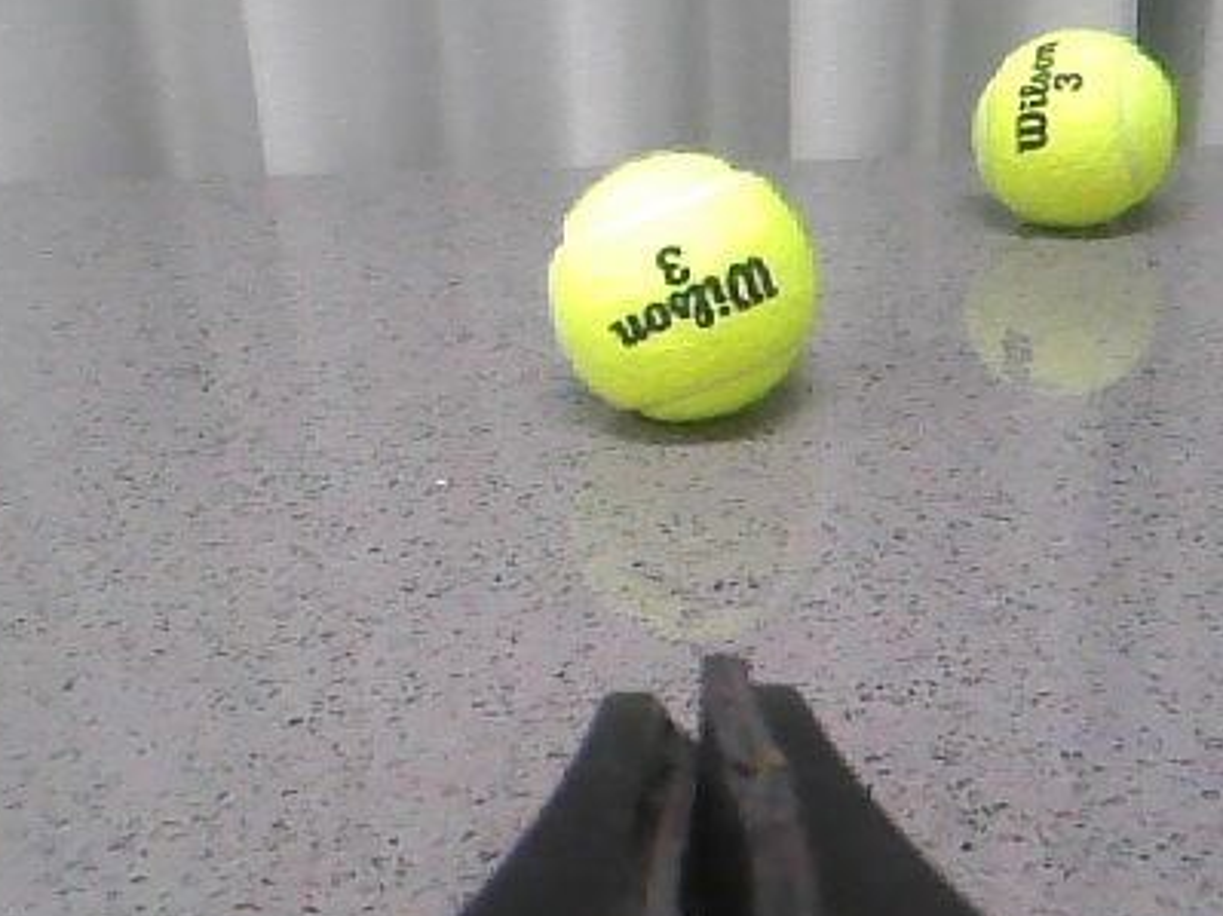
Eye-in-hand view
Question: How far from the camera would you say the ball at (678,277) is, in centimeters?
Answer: around 35.8 centimeters

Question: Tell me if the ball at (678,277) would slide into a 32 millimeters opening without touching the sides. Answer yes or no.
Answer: no

